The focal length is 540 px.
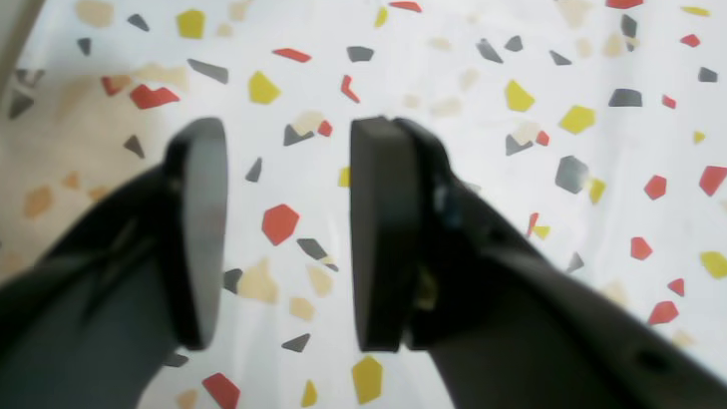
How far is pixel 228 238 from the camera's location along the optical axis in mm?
187

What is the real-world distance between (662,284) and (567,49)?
97 mm

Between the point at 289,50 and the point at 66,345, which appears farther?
the point at 289,50

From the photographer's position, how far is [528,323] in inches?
2.84

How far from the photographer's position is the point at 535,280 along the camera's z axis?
7.4 cm

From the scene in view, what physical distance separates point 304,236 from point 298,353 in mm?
40

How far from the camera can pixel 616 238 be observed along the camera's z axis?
0.706 ft

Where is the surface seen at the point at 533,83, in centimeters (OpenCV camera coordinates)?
(6.6, -4.8, 22.3)

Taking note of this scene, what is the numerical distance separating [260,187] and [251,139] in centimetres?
1.8

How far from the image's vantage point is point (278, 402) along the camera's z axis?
0.180 meters

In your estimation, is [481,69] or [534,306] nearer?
[534,306]

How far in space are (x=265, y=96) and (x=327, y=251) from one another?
63mm

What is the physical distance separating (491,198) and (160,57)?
134 millimetres

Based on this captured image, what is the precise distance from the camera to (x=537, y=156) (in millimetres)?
217

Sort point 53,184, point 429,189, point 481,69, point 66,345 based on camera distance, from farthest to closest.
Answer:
point 481,69 > point 53,184 > point 429,189 > point 66,345

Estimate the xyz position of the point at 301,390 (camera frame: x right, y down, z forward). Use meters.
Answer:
(-0.021, 0.062, 0.182)

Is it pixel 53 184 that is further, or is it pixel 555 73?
pixel 555 73

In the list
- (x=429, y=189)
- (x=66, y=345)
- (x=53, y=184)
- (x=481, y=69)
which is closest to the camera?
(x=66, y=345)

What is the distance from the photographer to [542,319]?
69 mm

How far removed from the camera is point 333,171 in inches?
7.88

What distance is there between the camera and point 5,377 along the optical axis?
0.054 meters

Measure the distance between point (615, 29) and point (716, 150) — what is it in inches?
2.44

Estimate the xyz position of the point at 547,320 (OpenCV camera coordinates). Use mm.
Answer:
(22, 14, 69)
